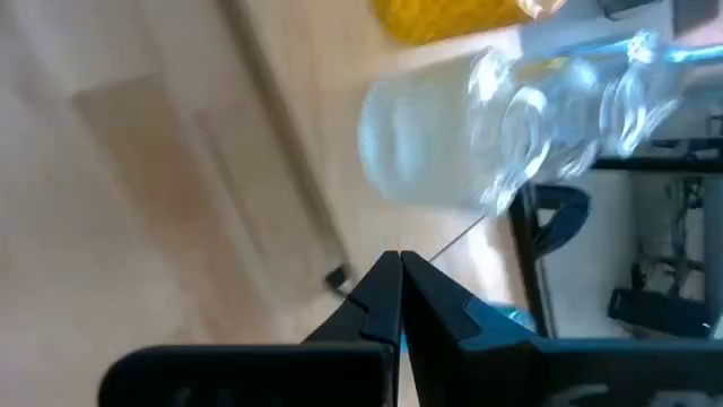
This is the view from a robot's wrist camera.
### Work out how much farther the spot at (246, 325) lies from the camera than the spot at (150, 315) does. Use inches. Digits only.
1.2

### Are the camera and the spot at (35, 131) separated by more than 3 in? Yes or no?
yes

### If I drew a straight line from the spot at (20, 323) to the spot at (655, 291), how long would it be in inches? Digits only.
154.2

